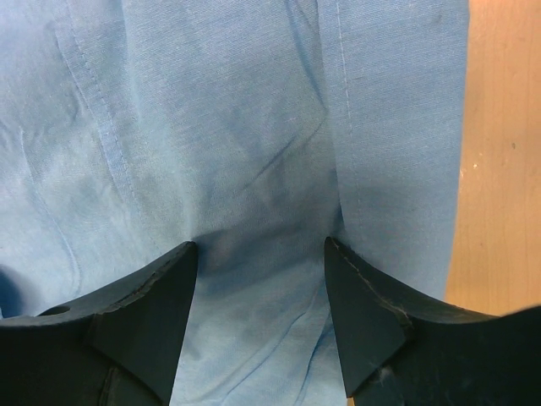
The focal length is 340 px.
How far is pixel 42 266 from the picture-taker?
0.587 ft

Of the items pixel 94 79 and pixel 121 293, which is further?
pixel 94 79

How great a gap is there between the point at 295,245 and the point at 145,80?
92 mm

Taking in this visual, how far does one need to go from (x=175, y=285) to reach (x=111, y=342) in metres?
0.045

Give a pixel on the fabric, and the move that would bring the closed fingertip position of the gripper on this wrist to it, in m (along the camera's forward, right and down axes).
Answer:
[211, 127], offset (-0.016, -0.019, -0.050)

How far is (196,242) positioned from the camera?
151 millimetres

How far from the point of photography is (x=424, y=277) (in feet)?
0.471

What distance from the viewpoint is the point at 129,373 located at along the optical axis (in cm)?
7.9

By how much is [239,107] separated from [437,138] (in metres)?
0.076

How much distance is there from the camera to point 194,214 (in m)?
0.146

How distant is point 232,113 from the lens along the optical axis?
0.428 ft

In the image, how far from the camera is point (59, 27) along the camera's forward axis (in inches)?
5.05

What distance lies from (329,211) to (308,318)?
2.21 inches

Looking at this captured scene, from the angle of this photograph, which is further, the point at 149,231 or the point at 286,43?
the point at 149,231

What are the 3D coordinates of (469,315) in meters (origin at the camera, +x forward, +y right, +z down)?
(0.068, 0.041, 0.023)

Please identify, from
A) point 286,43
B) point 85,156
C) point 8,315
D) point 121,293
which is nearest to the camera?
point 121,293

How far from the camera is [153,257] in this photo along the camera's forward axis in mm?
161

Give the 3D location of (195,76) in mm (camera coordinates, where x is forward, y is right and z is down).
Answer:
(128, -29, -49)
